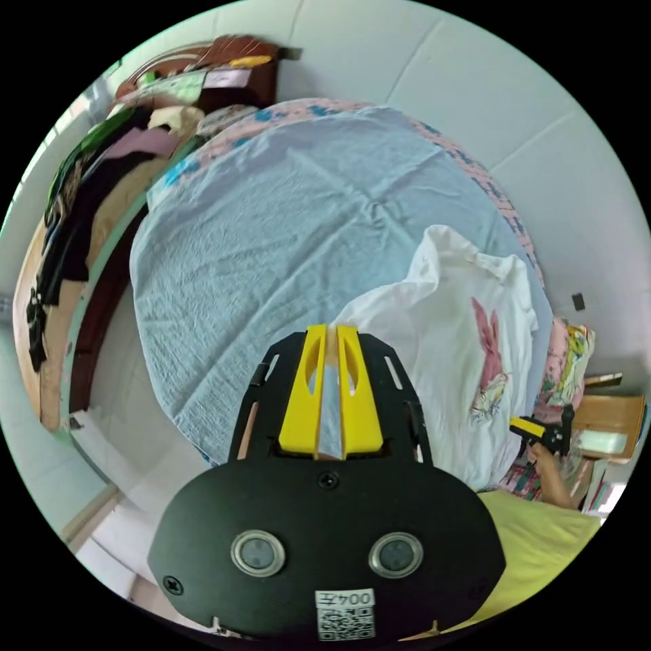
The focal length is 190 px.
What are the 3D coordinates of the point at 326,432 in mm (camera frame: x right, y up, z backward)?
(-2, -189, -326)

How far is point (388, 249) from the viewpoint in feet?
1.27

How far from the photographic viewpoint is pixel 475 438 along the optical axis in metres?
0.41

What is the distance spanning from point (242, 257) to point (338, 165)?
1.155ft

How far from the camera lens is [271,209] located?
0.34 meters

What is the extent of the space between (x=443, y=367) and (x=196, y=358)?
0.51 metres

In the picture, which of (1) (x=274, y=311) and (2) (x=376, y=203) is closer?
(1) (x=274, y=311)

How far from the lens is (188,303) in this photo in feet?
0.95

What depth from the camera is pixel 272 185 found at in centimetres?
34.3

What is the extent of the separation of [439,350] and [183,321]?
1.727 feet

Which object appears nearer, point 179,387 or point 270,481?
point 270,481

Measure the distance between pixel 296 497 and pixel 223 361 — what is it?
0.31 m

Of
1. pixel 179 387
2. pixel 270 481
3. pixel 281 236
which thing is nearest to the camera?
pixel 270 481

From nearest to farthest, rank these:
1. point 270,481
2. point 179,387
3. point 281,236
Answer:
point 270,481 < point 179,387 < point 281,236

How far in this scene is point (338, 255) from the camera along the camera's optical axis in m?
0.36

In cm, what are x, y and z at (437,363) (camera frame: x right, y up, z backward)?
(24.6, -7.3, -38.6)

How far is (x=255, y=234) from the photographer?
328 millimetres

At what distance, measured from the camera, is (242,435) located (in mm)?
61

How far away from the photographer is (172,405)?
264 mm

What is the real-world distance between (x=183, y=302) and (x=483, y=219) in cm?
97.0

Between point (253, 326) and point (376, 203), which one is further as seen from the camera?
point (376, 203)

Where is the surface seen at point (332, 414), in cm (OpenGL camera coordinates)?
(0.9, -15.3, -33.1)

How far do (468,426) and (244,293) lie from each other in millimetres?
636
